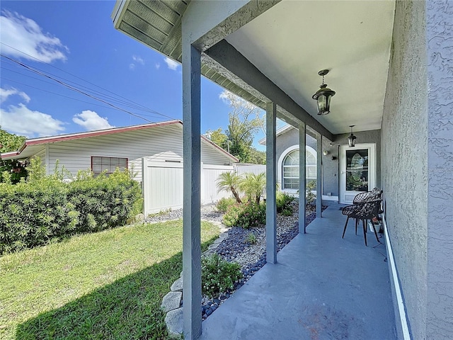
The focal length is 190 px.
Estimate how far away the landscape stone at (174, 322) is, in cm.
195.3
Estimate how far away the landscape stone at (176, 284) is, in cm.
256.6
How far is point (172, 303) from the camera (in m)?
2.270
